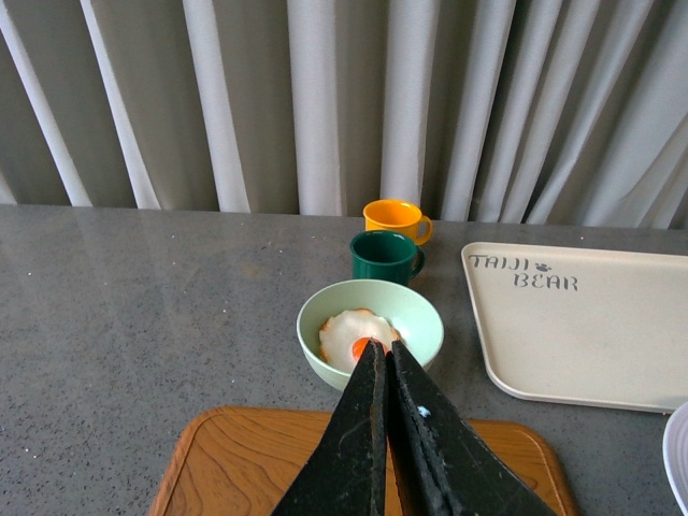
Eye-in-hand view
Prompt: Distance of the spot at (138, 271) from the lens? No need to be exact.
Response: 54 cm

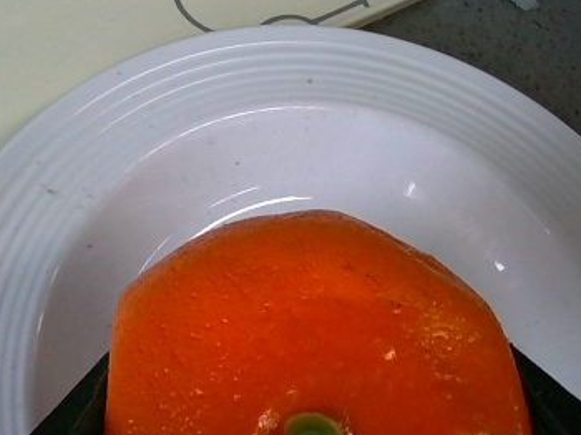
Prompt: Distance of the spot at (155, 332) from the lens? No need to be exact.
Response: 8 cm

